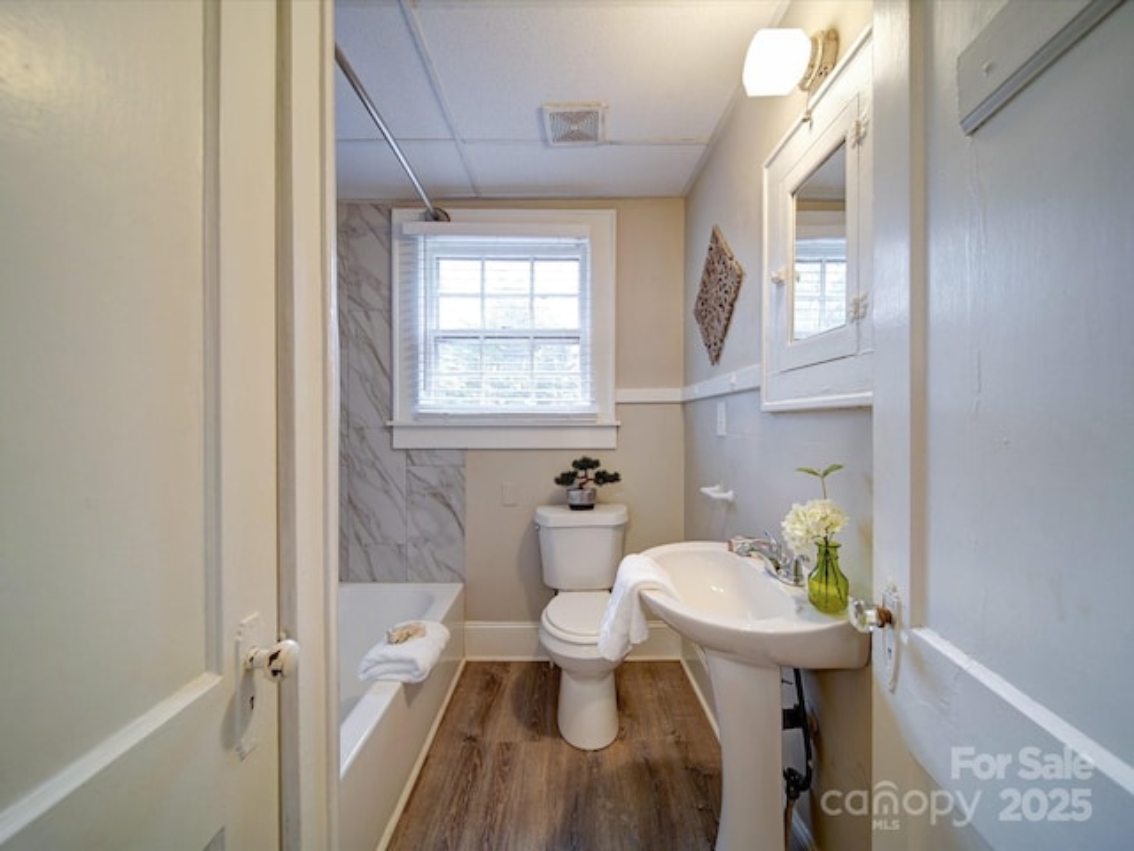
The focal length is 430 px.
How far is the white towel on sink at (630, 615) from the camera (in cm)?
115.4
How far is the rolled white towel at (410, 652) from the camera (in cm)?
144.3
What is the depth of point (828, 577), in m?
0.942
